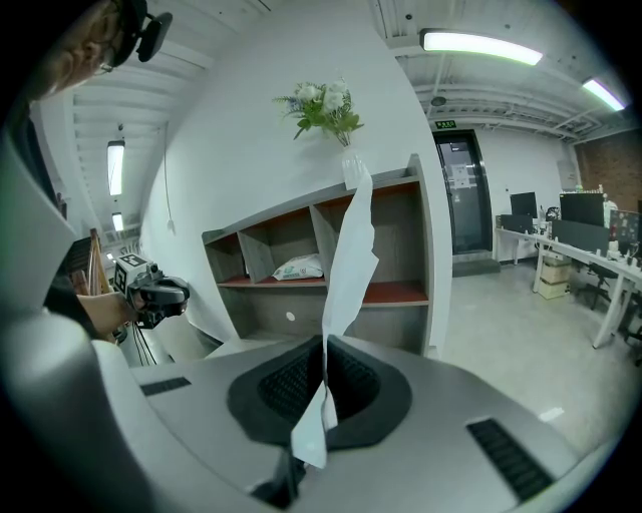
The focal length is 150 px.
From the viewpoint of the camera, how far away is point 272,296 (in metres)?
0.71

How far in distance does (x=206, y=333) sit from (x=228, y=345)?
3.936 ft

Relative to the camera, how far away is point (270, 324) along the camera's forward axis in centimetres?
78.6

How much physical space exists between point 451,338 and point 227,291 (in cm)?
196.4

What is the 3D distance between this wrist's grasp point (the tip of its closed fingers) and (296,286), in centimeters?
35.4

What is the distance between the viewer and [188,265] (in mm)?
1104

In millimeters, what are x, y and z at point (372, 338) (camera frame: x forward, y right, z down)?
(544, 194, 314)

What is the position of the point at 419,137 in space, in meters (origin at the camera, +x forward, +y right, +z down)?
(0.312, 0.268, -0.338)

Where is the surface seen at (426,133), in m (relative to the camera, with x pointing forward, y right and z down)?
(0.300, 0.288, -0.350)

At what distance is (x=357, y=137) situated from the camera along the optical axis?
379 millimetres

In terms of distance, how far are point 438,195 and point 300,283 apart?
1.539 feet

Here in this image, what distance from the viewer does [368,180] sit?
10.3 cm

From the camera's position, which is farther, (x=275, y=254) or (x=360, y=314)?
(x=275, y=254)

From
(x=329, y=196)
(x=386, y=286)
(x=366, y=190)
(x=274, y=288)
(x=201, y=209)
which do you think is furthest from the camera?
(x=201, y=209)

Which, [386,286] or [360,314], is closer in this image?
[386,286]

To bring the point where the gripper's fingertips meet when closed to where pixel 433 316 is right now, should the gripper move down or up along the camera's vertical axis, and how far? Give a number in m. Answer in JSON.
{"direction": "down", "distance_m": 0.141}

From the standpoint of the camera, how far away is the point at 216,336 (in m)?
1.28

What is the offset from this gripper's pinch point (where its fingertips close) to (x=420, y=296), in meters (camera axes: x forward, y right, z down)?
(0.232, 0.252, 0.041)

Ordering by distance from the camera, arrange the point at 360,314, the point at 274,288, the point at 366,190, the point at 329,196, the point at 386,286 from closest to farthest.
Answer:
the point at 366,190
the point at 329,196
the point at 386,286
the point at 360,314
the point at 274,288

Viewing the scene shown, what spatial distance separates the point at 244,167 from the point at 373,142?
0.54 meters

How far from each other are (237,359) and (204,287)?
1.37 m

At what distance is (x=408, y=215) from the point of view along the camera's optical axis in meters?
0.39

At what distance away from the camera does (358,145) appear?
38.4cm

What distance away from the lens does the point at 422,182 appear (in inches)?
9.97

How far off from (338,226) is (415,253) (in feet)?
0.82

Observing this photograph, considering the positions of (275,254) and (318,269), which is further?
(275,254)

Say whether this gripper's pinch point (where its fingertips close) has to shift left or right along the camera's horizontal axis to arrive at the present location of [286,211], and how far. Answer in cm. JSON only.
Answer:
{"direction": "left", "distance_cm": 9.4}
